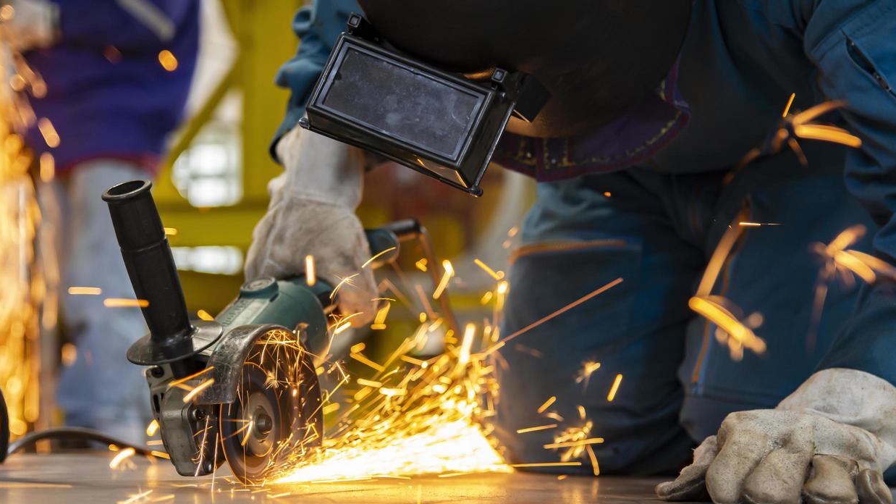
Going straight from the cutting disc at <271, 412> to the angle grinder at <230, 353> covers 77 mm.
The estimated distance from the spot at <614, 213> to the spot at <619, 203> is 11 mm.
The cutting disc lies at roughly 1107 mm from the camera.
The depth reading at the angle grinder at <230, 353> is 1046 mm.
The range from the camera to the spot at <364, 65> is 1047 mm.
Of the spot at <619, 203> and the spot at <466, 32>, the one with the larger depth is the spot at <619, 203>.
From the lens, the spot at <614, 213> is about 1540 mm away.
